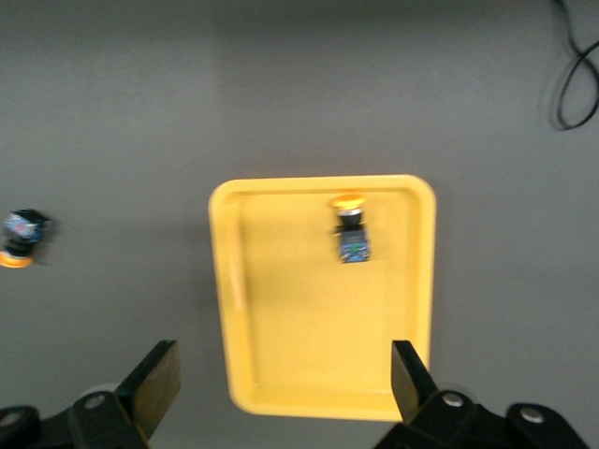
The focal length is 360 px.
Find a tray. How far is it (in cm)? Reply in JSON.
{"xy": [281, 327], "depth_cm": 50.5}
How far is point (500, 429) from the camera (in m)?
0.098
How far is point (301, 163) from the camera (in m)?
0.447
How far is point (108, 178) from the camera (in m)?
0.484
